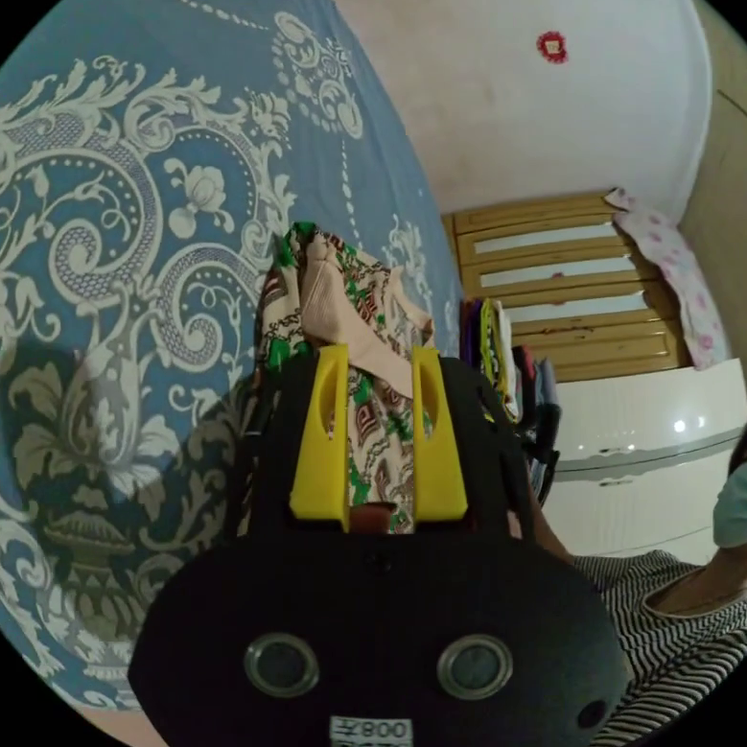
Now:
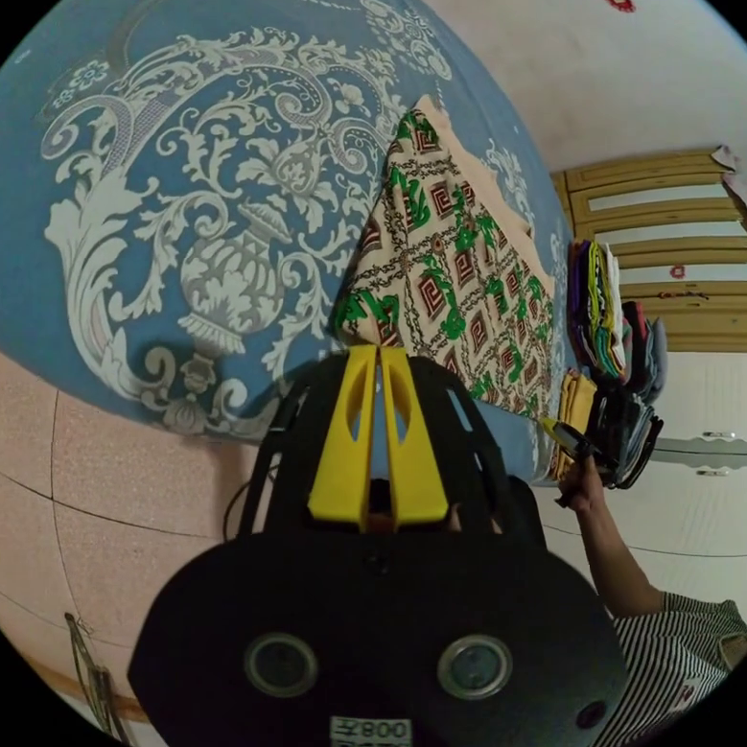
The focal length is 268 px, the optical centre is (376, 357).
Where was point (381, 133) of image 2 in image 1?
[249, 261]
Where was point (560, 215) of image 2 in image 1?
[453, 275]
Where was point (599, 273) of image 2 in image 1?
[492, 334]
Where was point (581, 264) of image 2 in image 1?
[473, 324]
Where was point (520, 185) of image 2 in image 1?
[420, 263]
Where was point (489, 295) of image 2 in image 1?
[390, 432]
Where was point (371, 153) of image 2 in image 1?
[230, 312]
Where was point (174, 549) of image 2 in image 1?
out of view
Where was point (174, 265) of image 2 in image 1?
out of view
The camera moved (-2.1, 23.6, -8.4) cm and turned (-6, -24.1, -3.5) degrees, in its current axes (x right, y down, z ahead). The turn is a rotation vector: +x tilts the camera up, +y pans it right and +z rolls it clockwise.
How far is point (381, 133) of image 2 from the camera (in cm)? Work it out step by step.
Match in image 1: (249, 261)
Lens distortion: too large to triangulate
Depth by eye ~ 35.3 cm
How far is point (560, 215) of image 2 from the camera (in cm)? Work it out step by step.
Match in image 1: (453, 275)
Lens distortion: too large to triangulate
Depth by eye ~ 114.0 cm
